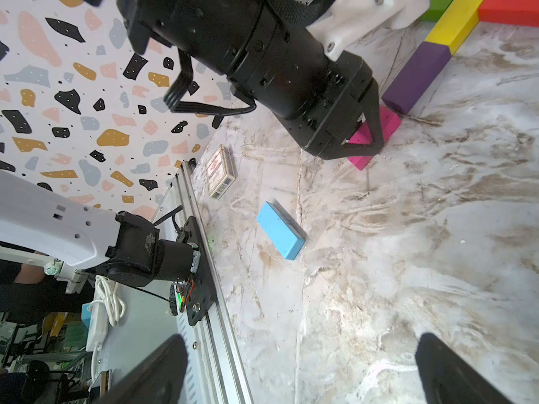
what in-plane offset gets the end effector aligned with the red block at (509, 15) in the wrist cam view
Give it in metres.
Right 0.166 meters, up 0.134 meters.

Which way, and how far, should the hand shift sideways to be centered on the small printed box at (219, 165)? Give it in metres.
Left 0.160 meters.

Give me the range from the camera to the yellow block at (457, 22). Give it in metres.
0.215 meters.

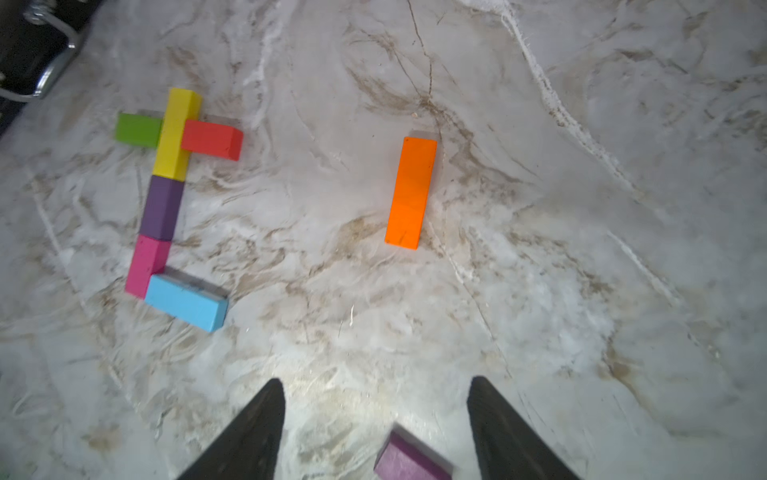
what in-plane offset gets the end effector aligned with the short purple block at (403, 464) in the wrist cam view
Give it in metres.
Right 0.020 meters, down 0.166 meters.

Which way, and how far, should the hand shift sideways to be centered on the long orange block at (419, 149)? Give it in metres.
Right 0.034 meters.

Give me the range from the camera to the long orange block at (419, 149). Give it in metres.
0.230 meters.

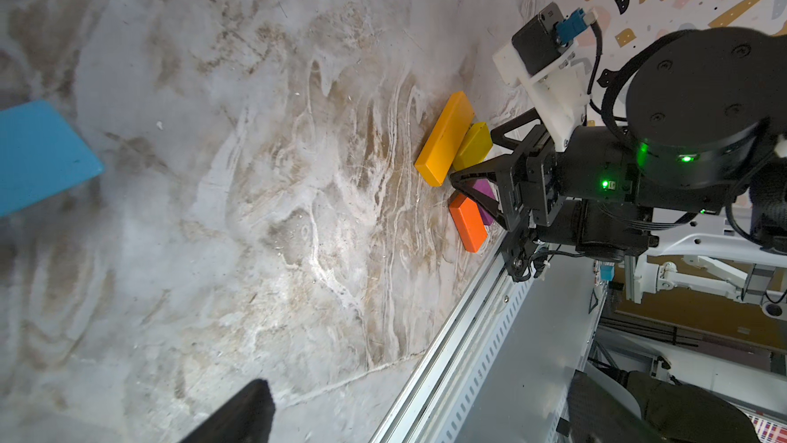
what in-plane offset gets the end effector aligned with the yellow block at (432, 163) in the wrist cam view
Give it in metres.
Right 0.012 meters, up 0.010 meters.

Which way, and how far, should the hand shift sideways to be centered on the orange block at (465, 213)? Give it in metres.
Right 0.048 meters.

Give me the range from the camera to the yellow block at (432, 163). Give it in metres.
0.272 meters.

